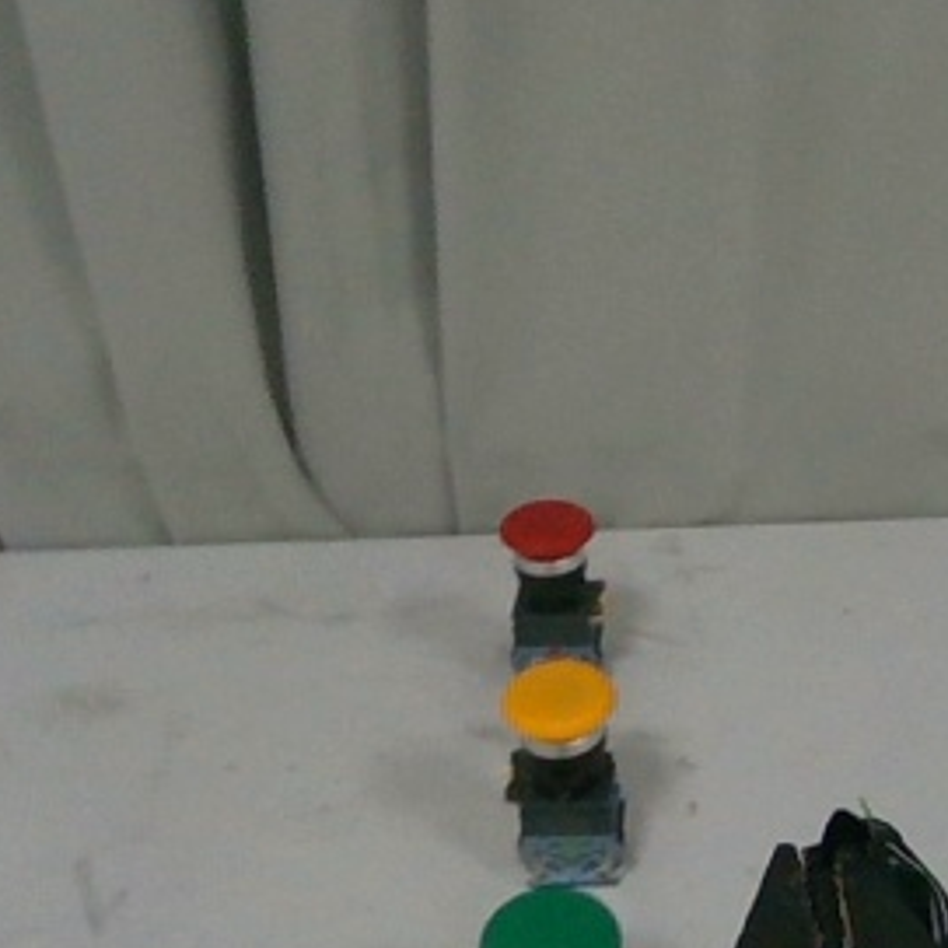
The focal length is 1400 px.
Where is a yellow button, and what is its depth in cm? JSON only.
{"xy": [564, 697], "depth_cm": 45.4}
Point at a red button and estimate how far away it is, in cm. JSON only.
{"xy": [543, 533], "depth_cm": 54.8}
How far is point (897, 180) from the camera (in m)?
0.565
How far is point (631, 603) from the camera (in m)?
0.632
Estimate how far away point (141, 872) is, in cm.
50.0
